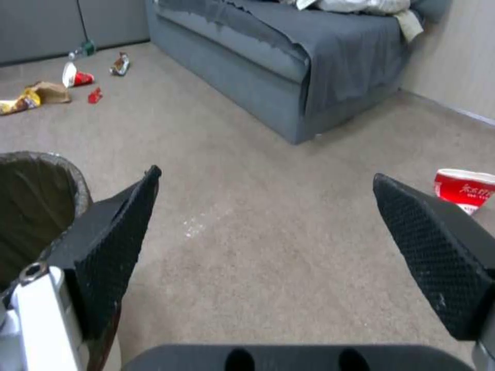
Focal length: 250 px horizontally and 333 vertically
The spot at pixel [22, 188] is 21.5 cm above the floor.
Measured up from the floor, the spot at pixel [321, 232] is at 0.0 cm.
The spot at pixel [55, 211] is 18.6 cm above the floor.
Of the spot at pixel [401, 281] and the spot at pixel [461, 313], the spot at pixel [401, 281] is lower.
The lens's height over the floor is 42.3 cm.
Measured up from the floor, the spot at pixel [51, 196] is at 20.7 cm.
